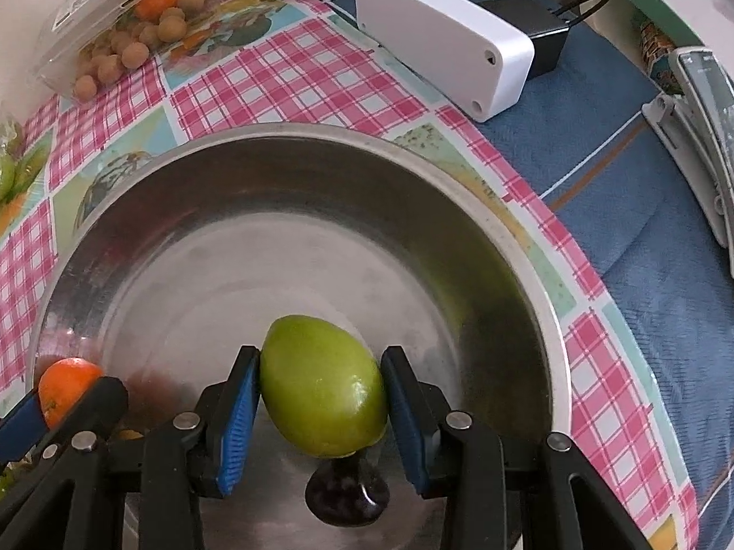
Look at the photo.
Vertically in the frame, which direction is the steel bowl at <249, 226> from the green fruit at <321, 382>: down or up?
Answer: Up.
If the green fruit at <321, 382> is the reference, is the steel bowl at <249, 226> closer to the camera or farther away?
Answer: Farther.
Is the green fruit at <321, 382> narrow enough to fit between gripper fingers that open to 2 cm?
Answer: Nope.
